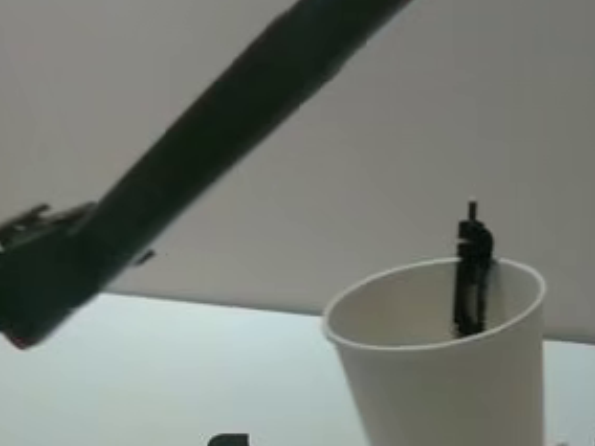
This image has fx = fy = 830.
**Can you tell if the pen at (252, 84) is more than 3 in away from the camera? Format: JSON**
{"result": true}

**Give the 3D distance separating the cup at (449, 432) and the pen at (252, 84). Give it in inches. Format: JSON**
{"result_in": 7.0}

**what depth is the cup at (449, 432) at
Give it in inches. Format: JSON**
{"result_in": 11.4}

